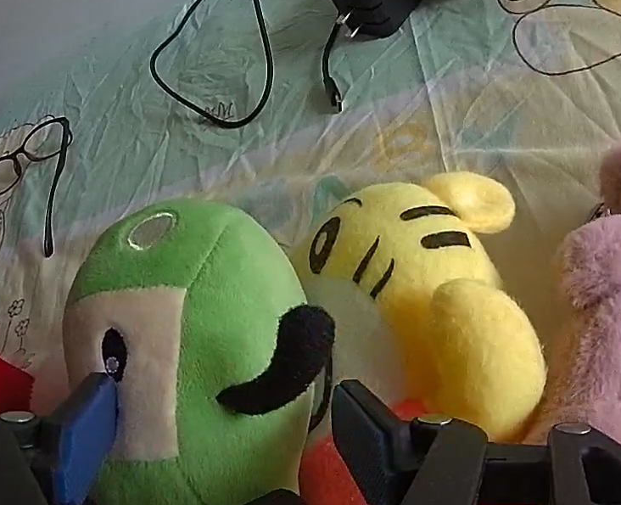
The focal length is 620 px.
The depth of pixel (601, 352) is 0.159 metres.
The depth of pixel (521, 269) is 0.259 metres.
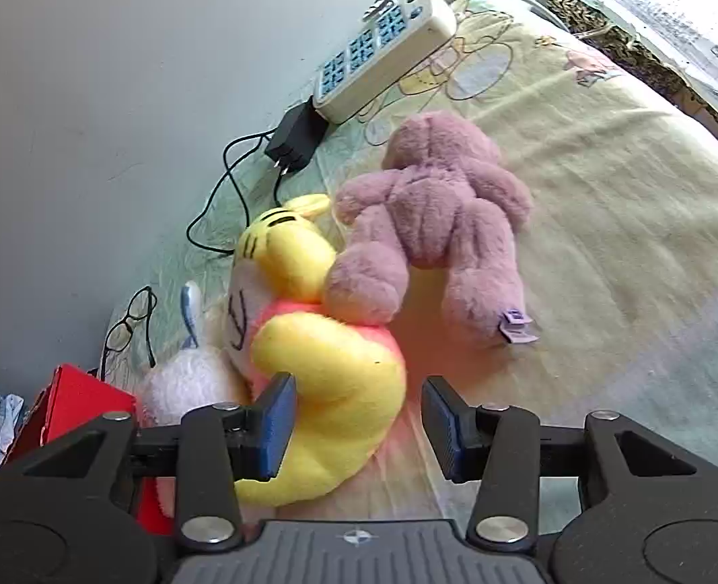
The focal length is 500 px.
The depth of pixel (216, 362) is 0.302 metres.
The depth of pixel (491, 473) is 0.072 metres.
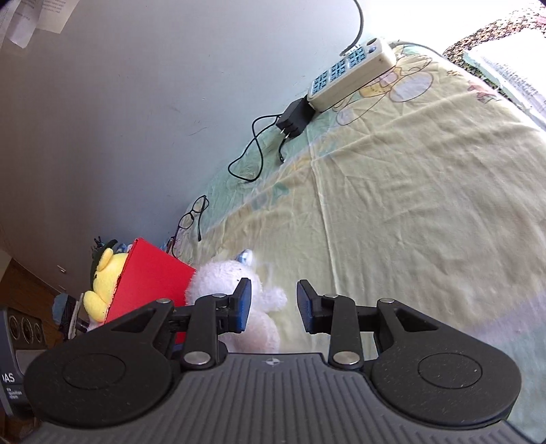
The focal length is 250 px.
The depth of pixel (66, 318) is 1.052 metres.
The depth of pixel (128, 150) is 0.695 metres.
